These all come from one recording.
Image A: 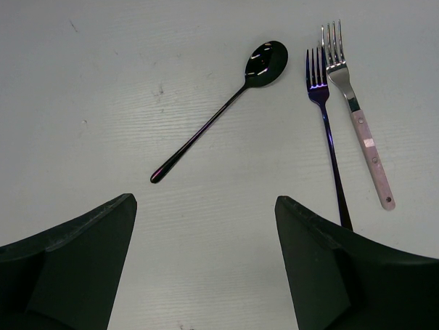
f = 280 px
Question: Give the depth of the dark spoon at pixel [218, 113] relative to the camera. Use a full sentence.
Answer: The distance between the lens and the dark spoon at pixel [218, 113] is 32.3 cm.

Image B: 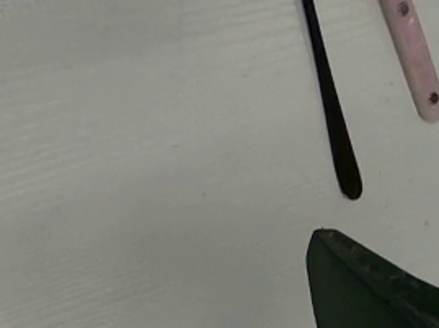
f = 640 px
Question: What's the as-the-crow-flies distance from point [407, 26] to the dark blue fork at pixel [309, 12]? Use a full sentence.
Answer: The Euclidean distance from point [407, 26] to the dark blue fork at pixel [309, 12] measures 4.8 cm.

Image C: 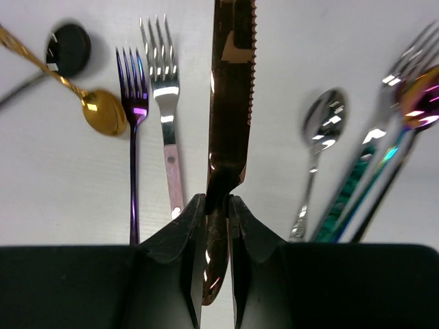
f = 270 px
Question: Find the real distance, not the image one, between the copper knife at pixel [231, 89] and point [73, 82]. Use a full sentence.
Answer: From the copper knife at pixel [231, 89] to point [73, 82] it is 18.2 cm.

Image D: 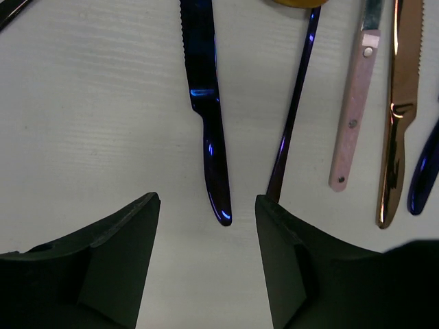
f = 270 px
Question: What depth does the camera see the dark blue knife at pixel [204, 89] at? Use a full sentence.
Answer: The image puts the dark blue knife at pixel [204, 89] at a depth of 17.1 cm.

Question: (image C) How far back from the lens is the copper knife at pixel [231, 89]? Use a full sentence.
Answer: The copper knife at pixel [231, 89] sits 10.9 cm from the camera.

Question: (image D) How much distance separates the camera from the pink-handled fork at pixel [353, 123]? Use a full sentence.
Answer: The distance from the camera to the pink-handled fork at pixel [353, 123] is 18.5 cm.

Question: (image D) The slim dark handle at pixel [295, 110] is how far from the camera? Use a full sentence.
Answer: The slim dark handle at pixel [295, 110] appears at a camera distance of 18.2 cm.

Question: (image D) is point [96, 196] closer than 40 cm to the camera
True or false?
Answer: True.

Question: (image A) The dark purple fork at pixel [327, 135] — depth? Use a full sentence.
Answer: Looking through the camera, the dark purple fork at pixel [327, 135] is about 31.8 cm away.

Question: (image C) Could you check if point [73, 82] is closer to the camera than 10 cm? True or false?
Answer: False.

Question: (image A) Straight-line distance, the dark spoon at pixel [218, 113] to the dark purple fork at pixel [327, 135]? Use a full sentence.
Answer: Taking depth into account, the dark spoon at pixel [218, 113] and the dark purple fork at pixel [327, 135] are 12.4 cm apart.

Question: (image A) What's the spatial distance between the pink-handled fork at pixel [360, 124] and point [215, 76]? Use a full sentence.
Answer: The distance of the pink-handled fork at pixel [360, 124] from point [215, 76] is about 16.9 cm.

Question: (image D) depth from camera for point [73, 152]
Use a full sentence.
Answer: The camera depth at point [73, 152] is 18.7 cm.

